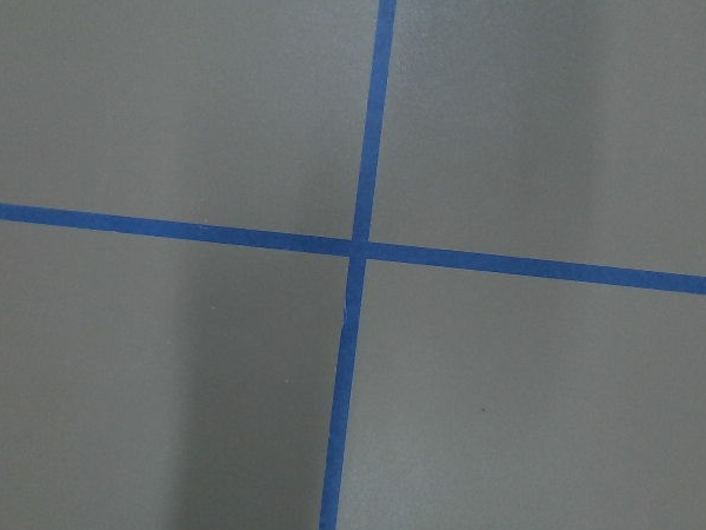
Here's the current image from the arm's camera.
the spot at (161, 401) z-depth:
33.4 cm.
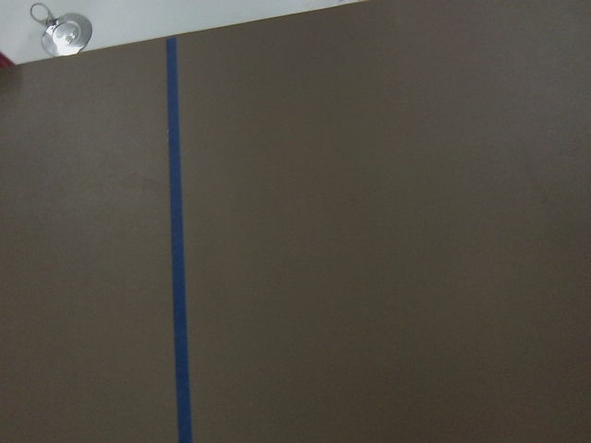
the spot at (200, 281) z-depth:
32.2 cm.
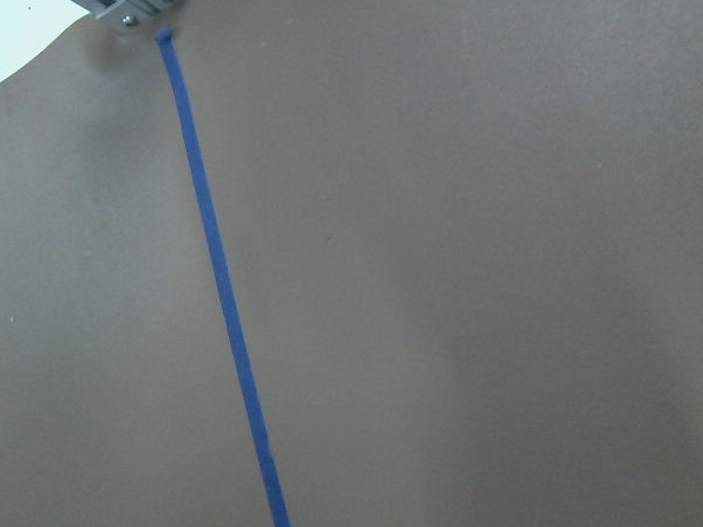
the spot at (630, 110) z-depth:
24.9 cm.
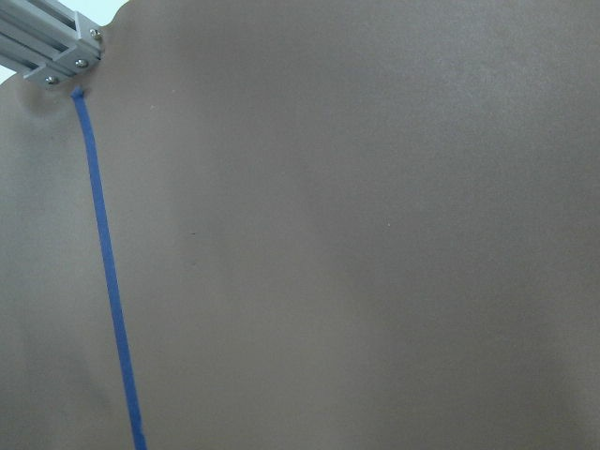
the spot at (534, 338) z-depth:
22.9 cm.
